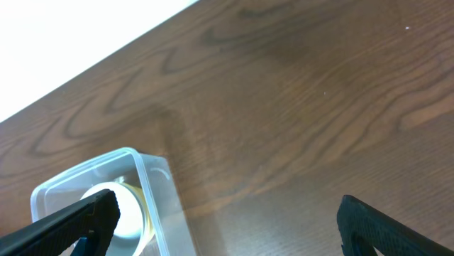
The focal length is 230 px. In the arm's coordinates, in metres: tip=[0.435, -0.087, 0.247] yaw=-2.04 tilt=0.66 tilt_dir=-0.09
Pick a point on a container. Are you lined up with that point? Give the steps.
Container: pixel (126, 166)
Spot straight below the gripper: (273, 181)
Error right in the picture ≈ -0.220 m
Error up in the picture ≈ 0.020 m
Picture right, in the arm's axes = (cos(yaw), sin(yaw)) = (cos(-2.04), sin(-2.04)) = (-0.452, -0.892)
Picture up, in the arm's axes = (-sin(yaw), cos(yaw)) = (0.892, -0.452)
Move = error right × picture right + error up × picture up = -0.220 × (-0.452, -0.892) + 0.020 × (0.892, -0.452) = (0.117, 0.187) m
Goal = tip + move = (0.435, -0.087) + (0.117, 0.187) = (0.552, 0.100) m
Distance to move = √(0.117² + 0.187²) = 0.221 m
Lined up (within 0.02 m)? 0.221 ≥ 0.02, so no
